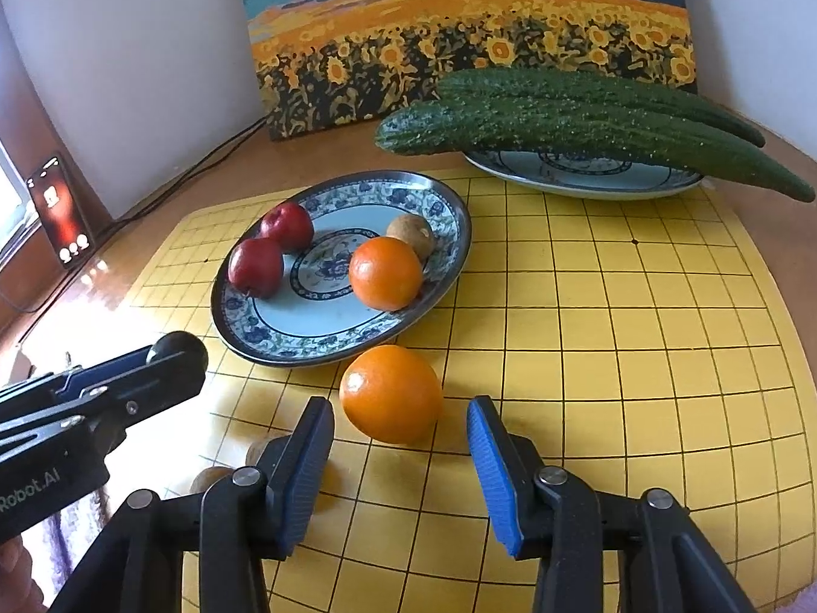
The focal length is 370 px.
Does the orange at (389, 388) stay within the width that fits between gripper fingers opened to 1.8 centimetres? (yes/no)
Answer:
No.
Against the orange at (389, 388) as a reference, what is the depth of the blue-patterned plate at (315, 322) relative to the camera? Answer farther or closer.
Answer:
farther
